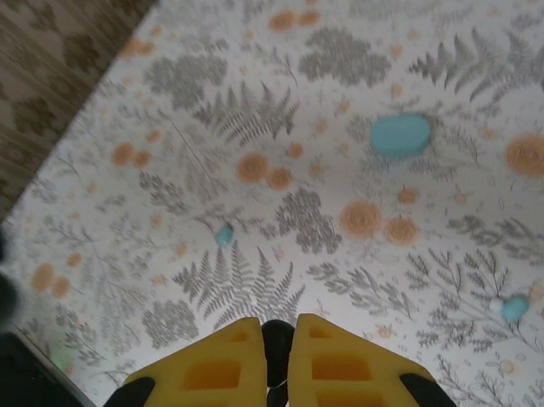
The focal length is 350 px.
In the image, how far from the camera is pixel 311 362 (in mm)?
69

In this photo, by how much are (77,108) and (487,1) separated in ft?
2.211

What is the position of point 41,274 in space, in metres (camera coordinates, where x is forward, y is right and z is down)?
(0.487, -0.322, 0.099)

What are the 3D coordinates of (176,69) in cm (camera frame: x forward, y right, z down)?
(54.9, -15.0, -21.0)

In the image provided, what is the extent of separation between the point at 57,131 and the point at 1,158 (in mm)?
100

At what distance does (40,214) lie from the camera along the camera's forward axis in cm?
53.2

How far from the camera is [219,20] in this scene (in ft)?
1.833

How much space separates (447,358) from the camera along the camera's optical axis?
29.9 centimetres

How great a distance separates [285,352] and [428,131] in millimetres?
329

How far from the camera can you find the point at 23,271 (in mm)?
500

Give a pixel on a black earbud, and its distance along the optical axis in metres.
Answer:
(278, 341), 0.083 metres

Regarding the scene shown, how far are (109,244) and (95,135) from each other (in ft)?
0.650

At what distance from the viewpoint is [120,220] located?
47.5 cm

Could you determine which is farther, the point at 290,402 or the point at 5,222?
the point at 5,222

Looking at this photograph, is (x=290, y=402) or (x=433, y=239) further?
(x=433, y=239)

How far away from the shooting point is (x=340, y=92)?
0.433m

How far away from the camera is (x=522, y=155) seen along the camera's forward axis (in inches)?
13.29

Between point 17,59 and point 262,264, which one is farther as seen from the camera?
point 17,59
